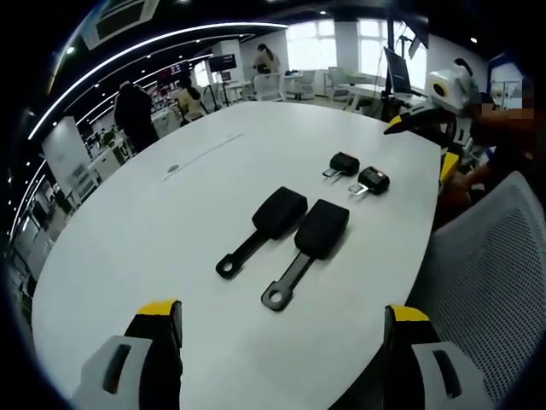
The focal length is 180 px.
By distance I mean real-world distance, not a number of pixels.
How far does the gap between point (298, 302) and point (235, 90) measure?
3.860 meters

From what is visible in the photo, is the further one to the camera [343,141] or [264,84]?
[264,84]

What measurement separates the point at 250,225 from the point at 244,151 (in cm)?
24.5

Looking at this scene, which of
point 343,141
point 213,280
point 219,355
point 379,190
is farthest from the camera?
point 343,141

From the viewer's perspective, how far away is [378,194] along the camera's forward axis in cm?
28.6

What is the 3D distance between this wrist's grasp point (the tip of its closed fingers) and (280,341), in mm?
84

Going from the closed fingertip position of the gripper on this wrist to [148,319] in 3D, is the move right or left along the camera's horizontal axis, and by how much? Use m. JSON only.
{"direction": "left", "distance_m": 0.074}

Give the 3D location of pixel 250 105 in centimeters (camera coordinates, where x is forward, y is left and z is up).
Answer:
(80.2, 16.2, 58.7)

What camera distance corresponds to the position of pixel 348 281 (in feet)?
0.646

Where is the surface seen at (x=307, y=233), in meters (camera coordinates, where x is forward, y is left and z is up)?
(0.220, -0.032, -0.019)

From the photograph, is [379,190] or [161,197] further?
[161,197]

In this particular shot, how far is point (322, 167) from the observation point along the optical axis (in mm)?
349

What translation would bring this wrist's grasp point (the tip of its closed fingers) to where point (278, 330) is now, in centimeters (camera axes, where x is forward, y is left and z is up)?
(5.3, 0.7, -6.1)

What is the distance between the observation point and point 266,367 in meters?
0.141

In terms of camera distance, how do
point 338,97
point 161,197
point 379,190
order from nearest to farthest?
point 379,190, point 161,197, point 338,97

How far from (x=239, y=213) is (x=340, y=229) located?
0.159 metres

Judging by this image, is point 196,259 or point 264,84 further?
point 264,84

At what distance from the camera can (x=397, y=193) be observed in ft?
0.933

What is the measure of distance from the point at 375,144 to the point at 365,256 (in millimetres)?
347

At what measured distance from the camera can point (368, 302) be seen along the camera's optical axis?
0.576 ft

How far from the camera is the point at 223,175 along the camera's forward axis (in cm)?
36.6

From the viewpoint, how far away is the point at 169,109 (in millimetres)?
2098

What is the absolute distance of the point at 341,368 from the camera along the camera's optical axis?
131mm

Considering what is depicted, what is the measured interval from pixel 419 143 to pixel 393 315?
23.47 inches

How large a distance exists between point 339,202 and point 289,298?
0.172 m

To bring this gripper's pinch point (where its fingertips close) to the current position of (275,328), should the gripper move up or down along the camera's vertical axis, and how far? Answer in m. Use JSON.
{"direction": "down", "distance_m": 0.060}

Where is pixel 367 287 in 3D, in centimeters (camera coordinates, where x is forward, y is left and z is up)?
(18.8, -10.2, -8.2)
